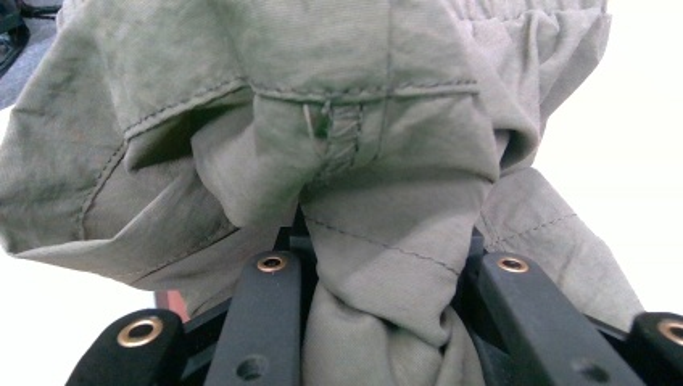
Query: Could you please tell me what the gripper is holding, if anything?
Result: A piece of olive-grey fabric
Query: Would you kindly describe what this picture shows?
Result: A close-up view shows a crumpled olive-grey piece of clothing with stitched seams gathered between the black jaws of a gripper, against a bright white background.
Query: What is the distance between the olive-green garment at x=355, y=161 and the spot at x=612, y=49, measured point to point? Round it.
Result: Roughly 36 cm.
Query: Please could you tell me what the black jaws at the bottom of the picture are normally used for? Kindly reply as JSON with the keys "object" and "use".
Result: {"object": "gripper jaws", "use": "grasping and holding objects"}
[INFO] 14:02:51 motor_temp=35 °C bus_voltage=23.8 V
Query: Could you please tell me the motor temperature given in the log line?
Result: The motor temperature in the log line is 35 °C.
